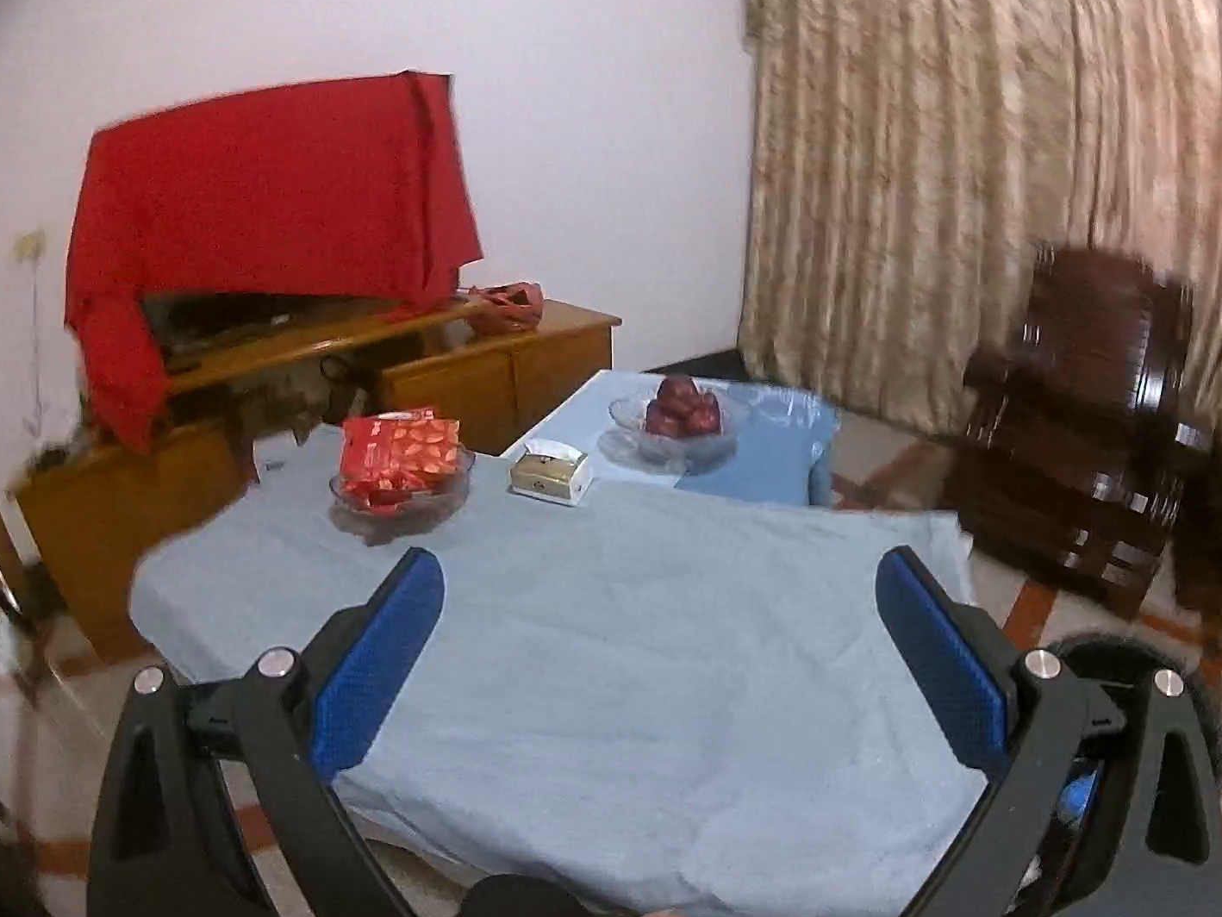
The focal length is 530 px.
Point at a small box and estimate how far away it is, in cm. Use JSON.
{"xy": [550, 477], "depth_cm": 84.8}
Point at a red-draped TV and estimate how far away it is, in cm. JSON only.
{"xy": [270, 189], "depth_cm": 102.5}
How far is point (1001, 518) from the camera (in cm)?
133.5
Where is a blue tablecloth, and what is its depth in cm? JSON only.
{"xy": [640, 689], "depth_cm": 51.5}
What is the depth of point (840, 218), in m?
2.36
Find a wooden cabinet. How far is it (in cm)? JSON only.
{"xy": [485, 370], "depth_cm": 151.9}
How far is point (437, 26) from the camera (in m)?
1.37
